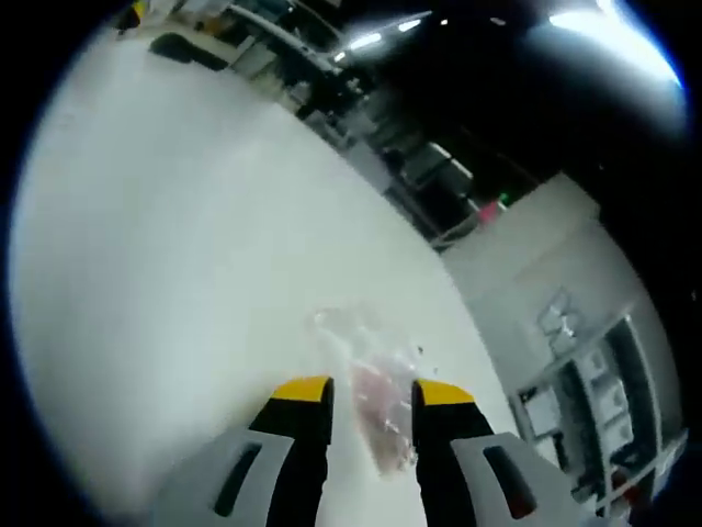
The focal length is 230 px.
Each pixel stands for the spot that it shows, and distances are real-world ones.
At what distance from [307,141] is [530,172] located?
368.0 cm

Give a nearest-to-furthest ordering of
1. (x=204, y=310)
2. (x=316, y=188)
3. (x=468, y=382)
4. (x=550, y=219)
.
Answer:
(x=204, y=310), (x=316, y=188), (x=468, y=382), (x=550, y=219)

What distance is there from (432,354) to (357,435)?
0.648 feet

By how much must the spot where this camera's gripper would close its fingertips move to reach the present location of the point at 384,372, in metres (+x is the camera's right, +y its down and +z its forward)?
(0.005, 0.026, 0.049)

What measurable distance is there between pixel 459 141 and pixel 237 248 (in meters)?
4.363

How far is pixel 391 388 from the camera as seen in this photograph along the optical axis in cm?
17.1

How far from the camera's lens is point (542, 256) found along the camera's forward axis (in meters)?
2.084

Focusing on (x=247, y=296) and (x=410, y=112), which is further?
(x=410, y=112)

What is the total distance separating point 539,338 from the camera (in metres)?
0.904

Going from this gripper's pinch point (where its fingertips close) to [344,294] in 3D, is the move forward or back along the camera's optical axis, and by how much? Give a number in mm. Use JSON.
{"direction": "forward", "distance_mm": 71}

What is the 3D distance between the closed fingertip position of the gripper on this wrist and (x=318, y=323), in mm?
53

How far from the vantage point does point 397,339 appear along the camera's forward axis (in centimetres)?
22.9

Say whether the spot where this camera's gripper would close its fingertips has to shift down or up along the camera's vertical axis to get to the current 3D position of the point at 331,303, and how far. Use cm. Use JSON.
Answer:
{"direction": "up", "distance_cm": 3.1}

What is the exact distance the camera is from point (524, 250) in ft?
7.256

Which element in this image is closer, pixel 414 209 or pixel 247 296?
pixel 247 296

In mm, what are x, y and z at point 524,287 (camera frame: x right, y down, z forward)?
(1901, 174, 2286)

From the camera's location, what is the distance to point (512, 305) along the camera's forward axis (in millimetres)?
2316

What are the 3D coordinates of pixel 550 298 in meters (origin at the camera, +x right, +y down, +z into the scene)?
(2.158, 0.298, 2.062)

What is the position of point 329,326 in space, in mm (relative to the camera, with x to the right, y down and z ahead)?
(-24, 38, 158)

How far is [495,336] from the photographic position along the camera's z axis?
91.55 inches

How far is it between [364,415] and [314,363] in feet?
0.160

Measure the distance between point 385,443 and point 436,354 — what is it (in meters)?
0.187

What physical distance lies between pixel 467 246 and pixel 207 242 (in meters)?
2.866

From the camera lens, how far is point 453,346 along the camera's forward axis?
0.390 meters

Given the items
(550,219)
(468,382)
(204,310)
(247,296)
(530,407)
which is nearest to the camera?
(204,310)

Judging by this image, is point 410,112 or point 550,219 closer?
point 550,219

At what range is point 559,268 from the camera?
2054 mm
